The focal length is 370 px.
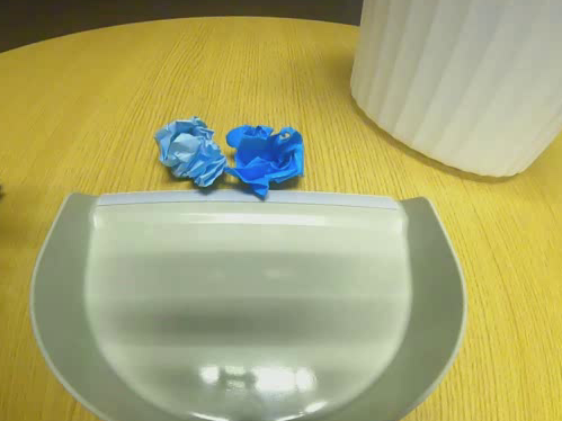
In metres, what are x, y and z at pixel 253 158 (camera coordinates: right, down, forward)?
(-0.016, -0.037, 0.222)

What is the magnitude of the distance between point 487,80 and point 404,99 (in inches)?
2.63

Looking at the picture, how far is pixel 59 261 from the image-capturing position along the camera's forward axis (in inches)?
6.02

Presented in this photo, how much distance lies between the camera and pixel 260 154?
0.730ft

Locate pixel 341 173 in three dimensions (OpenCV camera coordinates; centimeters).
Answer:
(4.1, -2.9, 24.4)

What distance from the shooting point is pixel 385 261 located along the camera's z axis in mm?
190

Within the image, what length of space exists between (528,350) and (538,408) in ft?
0.138

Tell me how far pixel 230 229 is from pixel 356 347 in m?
0.098

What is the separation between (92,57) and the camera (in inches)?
14.32

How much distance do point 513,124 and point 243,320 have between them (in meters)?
0.226

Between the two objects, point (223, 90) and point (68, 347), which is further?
point (223, 90)

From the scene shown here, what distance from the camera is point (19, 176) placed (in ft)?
0.740

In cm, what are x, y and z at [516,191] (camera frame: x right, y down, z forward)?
(20.1, -3.2, 26.4)

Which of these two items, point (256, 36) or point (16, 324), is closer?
point (16, 324)

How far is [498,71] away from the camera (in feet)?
0.574

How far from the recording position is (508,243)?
22.4cm

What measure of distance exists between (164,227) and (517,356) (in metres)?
0.227

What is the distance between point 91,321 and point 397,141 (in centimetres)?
25.9

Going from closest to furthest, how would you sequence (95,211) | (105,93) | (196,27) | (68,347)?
1. (68,347)
2. (95,211)
3. (105,93)
4. (196,27)

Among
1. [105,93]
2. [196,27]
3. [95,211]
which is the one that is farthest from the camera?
[196,27]

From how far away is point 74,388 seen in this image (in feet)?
0.327

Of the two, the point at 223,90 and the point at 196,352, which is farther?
the point at 223,90

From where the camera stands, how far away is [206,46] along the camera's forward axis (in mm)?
374
